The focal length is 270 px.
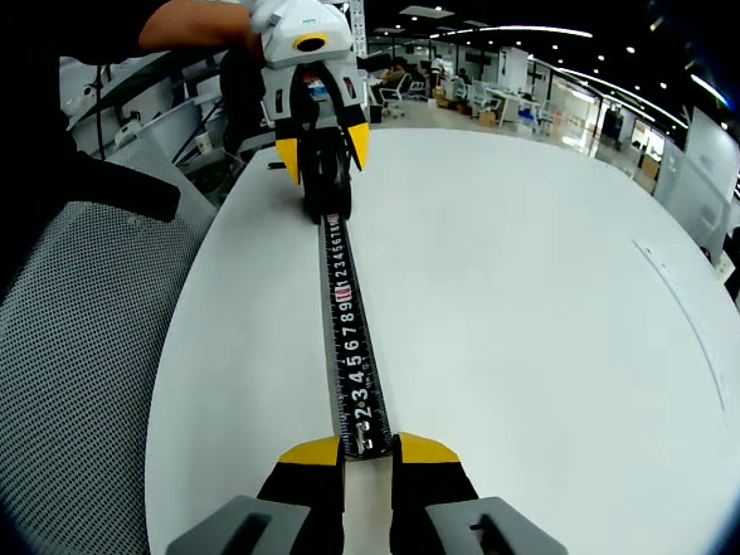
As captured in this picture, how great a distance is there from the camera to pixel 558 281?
7.58 inches

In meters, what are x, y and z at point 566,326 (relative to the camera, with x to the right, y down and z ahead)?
(0.151, 0.033, 0.161)

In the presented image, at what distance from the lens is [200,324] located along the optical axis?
17.8 centimetres

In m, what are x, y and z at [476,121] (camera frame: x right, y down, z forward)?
(1.662, -2.524, 3.476)

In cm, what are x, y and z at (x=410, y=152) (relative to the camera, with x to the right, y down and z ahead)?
(6.5, -20.2, 39.3)

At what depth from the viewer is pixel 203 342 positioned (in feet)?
0.543

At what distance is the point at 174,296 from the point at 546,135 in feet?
16.659

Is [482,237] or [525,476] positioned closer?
[525,476]

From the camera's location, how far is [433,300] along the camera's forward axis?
184mm

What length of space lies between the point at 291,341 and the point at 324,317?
0.090 feet

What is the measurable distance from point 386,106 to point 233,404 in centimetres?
471.0

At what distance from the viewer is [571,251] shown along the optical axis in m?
0.221

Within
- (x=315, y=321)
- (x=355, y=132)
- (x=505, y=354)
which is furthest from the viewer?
(x=355, y=132)

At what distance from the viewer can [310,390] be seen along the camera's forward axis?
5.57 inches

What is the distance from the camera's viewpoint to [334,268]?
200 millimetres

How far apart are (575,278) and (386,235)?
0.602 ft

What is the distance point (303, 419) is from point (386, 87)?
4.781 m

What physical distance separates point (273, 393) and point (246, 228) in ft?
0.630

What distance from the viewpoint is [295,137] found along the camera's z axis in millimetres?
240

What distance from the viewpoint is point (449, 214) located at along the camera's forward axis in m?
0.258

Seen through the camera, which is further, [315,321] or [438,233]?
[438,233]

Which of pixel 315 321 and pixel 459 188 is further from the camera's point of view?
pixel 459 188

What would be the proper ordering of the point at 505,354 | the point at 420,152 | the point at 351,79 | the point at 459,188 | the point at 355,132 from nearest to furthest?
1. the point at 505,354
2. the point at 351,79
3. the point at 355,132
4. the point at 459,188
5. the point at 420,152
